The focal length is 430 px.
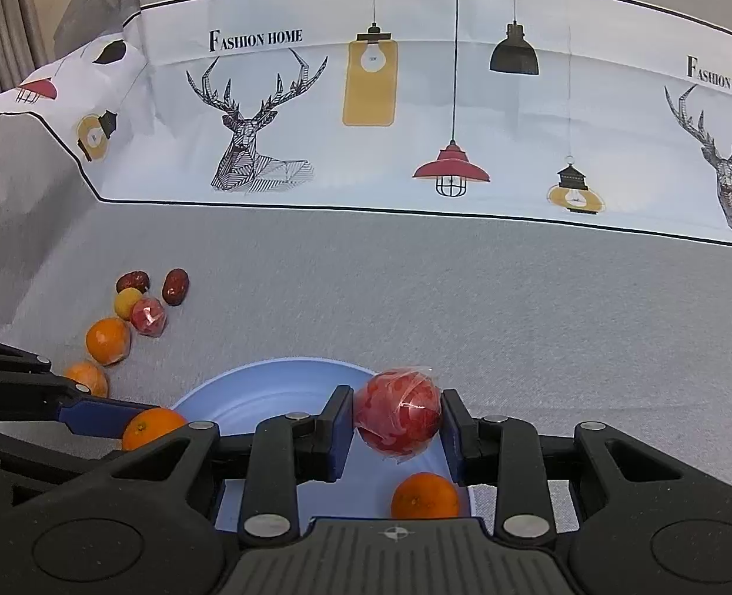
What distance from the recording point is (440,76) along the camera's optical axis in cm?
45.8

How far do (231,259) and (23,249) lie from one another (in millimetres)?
245

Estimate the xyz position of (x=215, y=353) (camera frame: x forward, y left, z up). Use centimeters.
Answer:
(32.3, 11.5, -4.2)

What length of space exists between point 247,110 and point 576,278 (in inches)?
17.00

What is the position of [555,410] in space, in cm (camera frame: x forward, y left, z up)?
(26.9, -12.6, -7.6)

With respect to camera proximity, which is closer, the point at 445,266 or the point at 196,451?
the point at 196,451

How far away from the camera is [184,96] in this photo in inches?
20.51

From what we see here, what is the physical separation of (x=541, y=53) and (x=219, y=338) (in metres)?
0.46

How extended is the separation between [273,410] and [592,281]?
0.924 feet

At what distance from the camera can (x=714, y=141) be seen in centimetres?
40.6

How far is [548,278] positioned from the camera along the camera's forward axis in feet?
1.16

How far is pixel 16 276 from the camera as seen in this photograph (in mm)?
359

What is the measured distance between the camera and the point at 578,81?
0.43 meters

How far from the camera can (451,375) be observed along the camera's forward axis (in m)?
0.30

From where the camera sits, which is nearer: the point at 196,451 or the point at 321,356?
the point at 196,451

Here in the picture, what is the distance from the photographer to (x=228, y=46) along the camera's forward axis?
487 mm

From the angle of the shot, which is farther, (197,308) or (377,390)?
(197,308)
